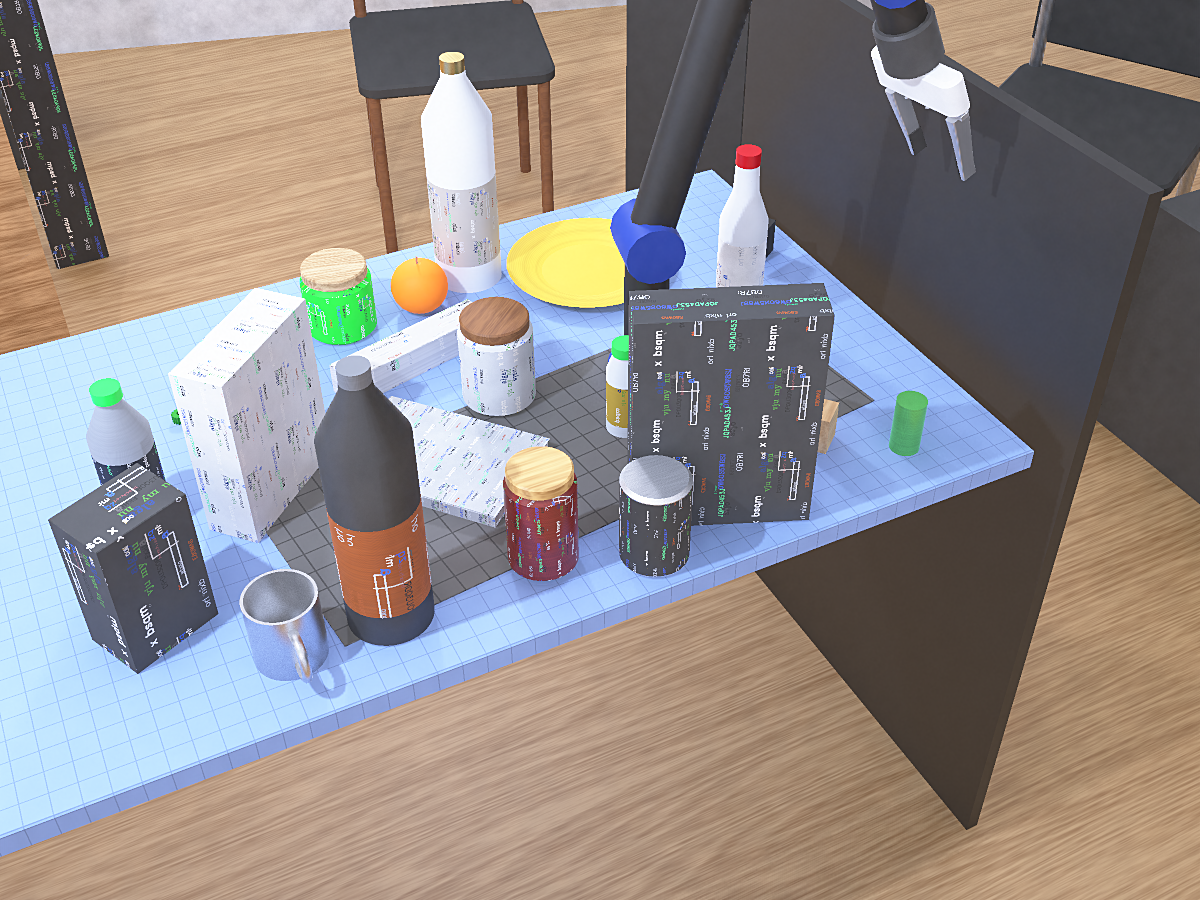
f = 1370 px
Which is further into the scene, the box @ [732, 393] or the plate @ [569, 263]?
plate
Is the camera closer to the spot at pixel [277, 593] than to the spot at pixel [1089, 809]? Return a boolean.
True
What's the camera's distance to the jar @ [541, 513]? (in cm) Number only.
134
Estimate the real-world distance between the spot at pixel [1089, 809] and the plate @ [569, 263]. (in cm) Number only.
116
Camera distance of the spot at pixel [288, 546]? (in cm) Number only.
145
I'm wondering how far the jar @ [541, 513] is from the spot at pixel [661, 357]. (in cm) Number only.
19
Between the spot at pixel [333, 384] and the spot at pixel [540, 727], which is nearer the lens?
spot at pixel [333, 384]
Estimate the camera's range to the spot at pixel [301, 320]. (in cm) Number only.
144
